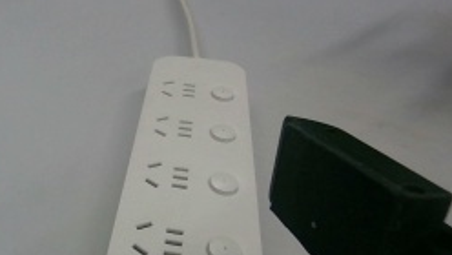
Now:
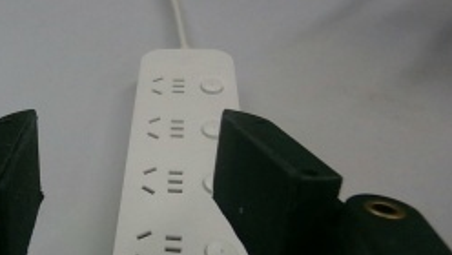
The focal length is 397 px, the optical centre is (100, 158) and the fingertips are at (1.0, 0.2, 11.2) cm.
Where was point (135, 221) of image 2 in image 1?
[136, 211]
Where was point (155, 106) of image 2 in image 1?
[164, 106]
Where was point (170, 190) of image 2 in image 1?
[174, 185]
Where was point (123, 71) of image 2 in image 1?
[132, 77]
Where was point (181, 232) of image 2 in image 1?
[183, 226]
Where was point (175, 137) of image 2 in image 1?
[183, 136]
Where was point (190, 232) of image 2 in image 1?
[193, 227]
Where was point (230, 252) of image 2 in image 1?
[233, 250]
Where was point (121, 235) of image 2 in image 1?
[120, 224]
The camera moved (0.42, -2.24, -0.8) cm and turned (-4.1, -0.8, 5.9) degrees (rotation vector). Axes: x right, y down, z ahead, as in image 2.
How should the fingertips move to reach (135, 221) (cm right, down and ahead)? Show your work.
In image 1: (136, 211)
Lens distortion: small
Without the rotation = (136, 211) rotated by (4.1, 0.8, -5.9) degrees = (145, 178)
Shift in y = 178 - 221 = -43 px
Pixels from centre = 178 - 158 = 20 px
Depth = (focal length * move down - pixels from centre * move ahead) / shift = (397 * (-2.24) - 20 * (-0.8)) / (-43) = (-889.28 - (-16)) / (-43) = -873.28 / (-43) = 20.3 cm
Right of the camera = (x - centre x) * depth / focal length = (135 - 100) * 20.3 / 397 = 1.8 cm
Down from the camera = (y - centre y) * depth / focal length = (221 - 158) * 20.3 / 397 = 3.2 cm
Offset = (right, down, depth) - fingertips = (1.8, 3.2, 20.3) - (1.0, 0.2, 11.2) = (0.8, 3.0, 9.1) cm
If I closed now, would that point be between the fingertips? no
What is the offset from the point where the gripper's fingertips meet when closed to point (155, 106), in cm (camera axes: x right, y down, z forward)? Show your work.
In image 1: (164, 106)
Lens distortion: small
Without the rotation = (164, 106) rotated by (4.1, 0.8, -5.9) degrees = (163, 70)
Shift in y = 70 - 106 = -36 px
Pixels from centre = 70 - 158 = -88 px
Depth = (focal length * move down - pixels from centre * move ahead) / shift = (397 * (-2.24) - (-88) * (-0.8)) / (-36) = (-889.28 - 70.4) / (-36) = -959.68 / (-36) = 26.7 cm
Right of the camera = (x - centre x) * depth / focal length = (155 - 100) * 26.7 / 397 = 3.7 cm
Down from the camera = (y - centre y) * depth / focal length = (106 - 158) * 26.7 / 397 = -3.5 cm
Offset = (right, down, depth) - fingertips = (3.7, -3.5, 26.7) - (1.0, 0.2, 11.2) = (2.7, -3.7, 15.5) cm
If I closed now, would that point be between the fingertips? no
